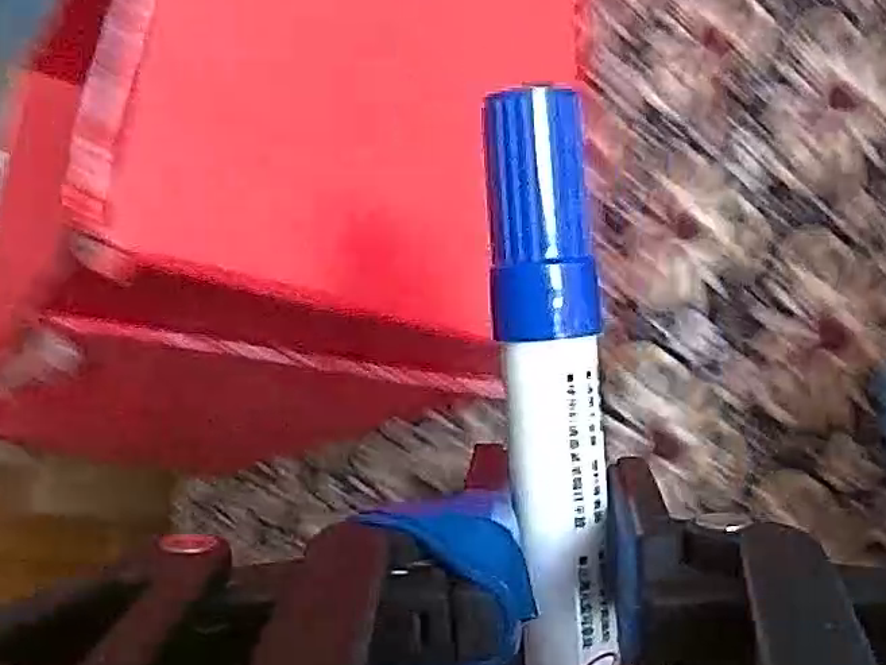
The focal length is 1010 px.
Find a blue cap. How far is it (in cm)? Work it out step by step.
Location: (545, 293)
Endpoints: (529, 86), (548, 338)
Span in pixels = sqrt((548 - 529)^2 + (338 - 86)^2) = 253 px
Physical span: about 3.2 cm
Distance = focal length * physical span / span in pixels = 1010 * 3.2 / 253 = 12.8 cm
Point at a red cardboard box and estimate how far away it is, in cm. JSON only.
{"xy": [238, 239], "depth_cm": 20.7}
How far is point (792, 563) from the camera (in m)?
0.088
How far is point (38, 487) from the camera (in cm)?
122.3
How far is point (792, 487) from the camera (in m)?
0.197
